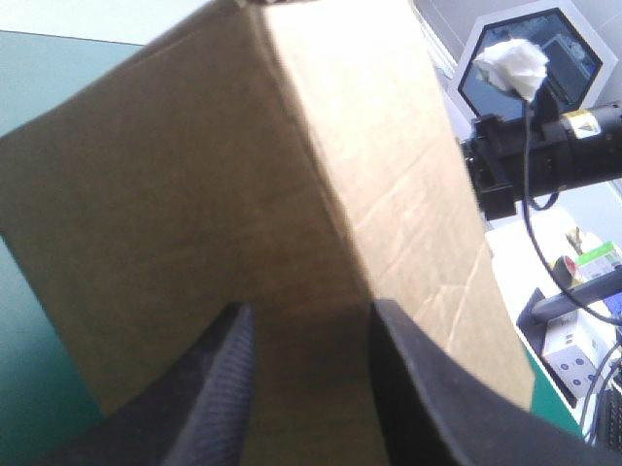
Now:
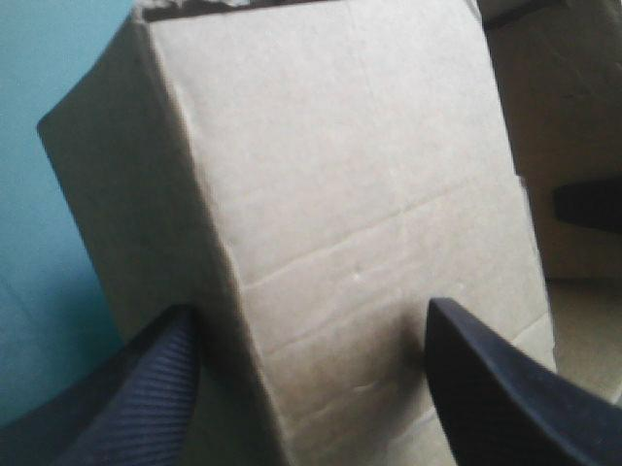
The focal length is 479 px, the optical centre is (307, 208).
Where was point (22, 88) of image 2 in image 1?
out of view
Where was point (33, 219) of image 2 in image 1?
out of view
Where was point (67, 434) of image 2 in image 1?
on the gripper
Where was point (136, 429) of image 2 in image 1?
on the gripper
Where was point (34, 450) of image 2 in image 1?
on the gripper
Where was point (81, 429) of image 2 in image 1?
on the gripper
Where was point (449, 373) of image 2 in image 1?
on the gripper
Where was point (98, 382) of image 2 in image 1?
on the gripper
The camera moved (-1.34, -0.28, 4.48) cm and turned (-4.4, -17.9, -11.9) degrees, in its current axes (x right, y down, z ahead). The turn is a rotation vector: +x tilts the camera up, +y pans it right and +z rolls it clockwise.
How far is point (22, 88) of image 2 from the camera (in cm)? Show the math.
Same point in image 1: out of view, so can't triangulate
Depth ≈ 32.4 cm
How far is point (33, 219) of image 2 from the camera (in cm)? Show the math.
Same point in image 1: out of view, so can't triangulate
Depth ≈ 29.8 cm
